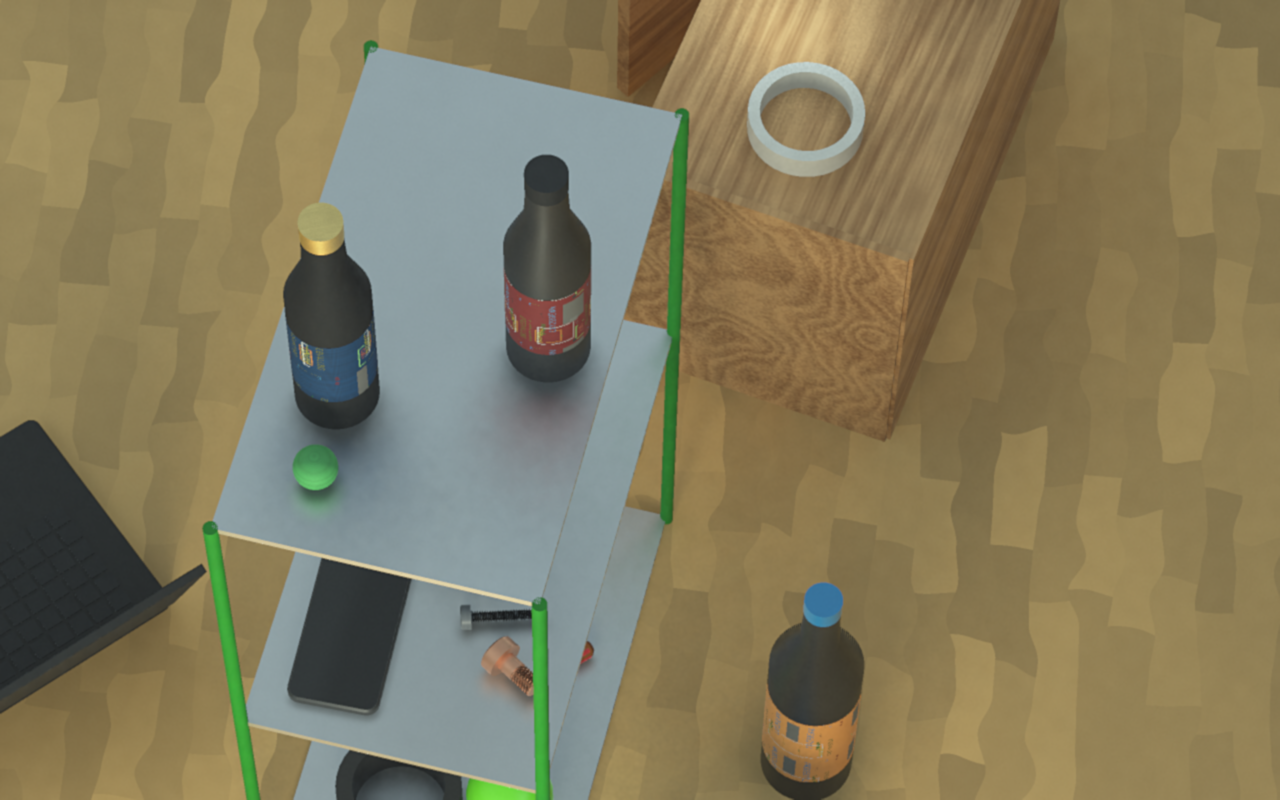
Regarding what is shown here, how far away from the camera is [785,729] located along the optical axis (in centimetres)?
356.0

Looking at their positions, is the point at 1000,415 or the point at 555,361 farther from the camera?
the point at 1000,415

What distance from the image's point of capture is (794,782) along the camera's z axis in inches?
143.24

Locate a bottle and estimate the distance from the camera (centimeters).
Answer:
[812,701], 350.1 centimeters

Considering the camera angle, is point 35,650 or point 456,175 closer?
point 456,175

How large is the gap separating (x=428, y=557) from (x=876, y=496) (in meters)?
0.830

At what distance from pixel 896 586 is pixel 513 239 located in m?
0.870

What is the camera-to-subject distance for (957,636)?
12.278 feet

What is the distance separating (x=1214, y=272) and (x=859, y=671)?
617 mm

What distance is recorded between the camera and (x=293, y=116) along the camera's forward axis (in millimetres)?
3982

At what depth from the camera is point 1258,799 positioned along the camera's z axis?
3674 mm

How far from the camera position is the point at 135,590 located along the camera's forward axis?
12.270ft

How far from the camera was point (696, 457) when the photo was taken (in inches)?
150.43

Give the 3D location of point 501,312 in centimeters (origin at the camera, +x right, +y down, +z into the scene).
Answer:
(-9.8, -6.2, 314.6)

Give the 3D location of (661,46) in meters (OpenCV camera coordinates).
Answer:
(0.019, -0.316, 3.974)

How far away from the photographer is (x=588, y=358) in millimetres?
3129

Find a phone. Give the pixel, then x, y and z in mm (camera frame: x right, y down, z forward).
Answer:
(348, 638), at (-221, 181, 3366)

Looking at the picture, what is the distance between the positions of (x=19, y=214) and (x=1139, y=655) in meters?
1.057

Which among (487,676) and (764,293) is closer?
(487,676)
